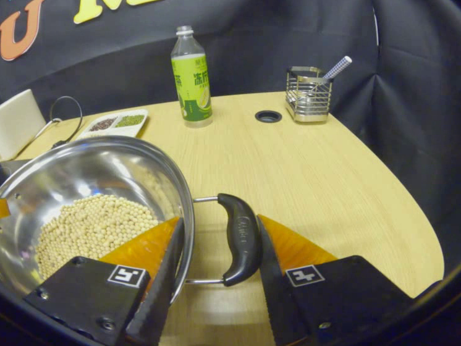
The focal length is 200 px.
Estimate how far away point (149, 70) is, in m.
0.580
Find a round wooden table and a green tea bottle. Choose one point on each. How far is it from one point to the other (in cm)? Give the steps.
Round wooden table: at (312, 177), depth ≈ 24.0 cm
Green tea bottle: at (191, 77), depth ≈ 32.6 cm
Difference across the image ≈ 24.9 cm
Depth difference = 32.6 - 24.0 = 8.6 cm
Straight-line distance = √(difference across the image² + depth difference²) = √(24.9² + 8.6²) = 26.3 cm
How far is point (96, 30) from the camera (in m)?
0.474
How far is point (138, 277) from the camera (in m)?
0.063
